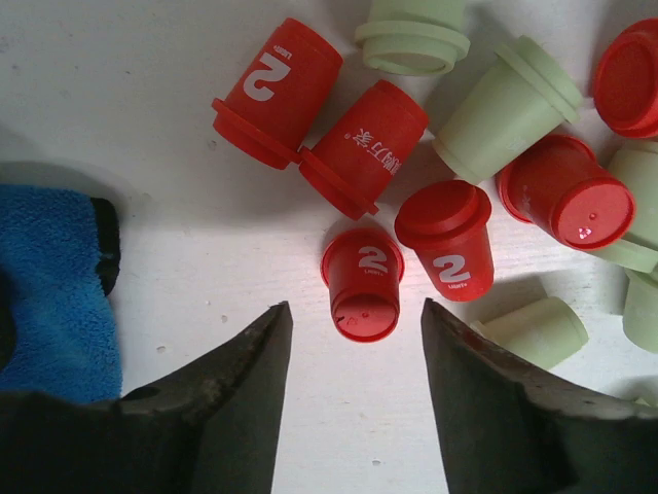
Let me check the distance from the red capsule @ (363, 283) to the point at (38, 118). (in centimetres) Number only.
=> 14.9
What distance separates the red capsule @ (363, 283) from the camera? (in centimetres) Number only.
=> 14.8
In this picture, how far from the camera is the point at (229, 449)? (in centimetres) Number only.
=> 7.9
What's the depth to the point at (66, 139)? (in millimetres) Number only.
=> 168
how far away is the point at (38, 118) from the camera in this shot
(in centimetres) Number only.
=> 16.5
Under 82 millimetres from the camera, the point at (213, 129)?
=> No
